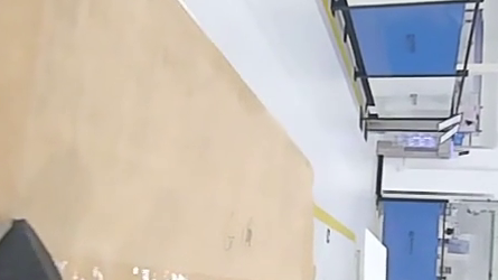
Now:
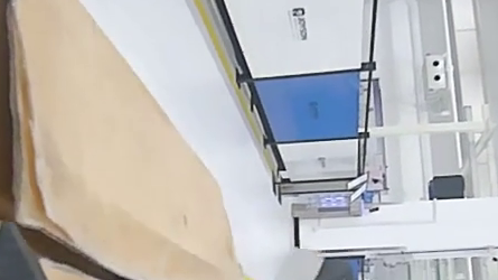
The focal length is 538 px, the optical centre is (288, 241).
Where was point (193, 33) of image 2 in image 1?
out of view
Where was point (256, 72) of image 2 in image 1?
out of view
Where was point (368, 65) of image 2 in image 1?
out of view
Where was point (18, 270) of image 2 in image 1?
on the gripper
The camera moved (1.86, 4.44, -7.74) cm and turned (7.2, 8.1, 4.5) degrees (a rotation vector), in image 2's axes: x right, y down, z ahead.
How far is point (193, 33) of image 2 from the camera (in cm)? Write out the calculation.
Match in image 1: out of view, so can't triangulate
Depth by eye ≈ 318.2 cm
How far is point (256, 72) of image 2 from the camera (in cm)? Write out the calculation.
Match in image 1: out of view, so can't triangulate
Depth by eye ≈ 423.3 cm
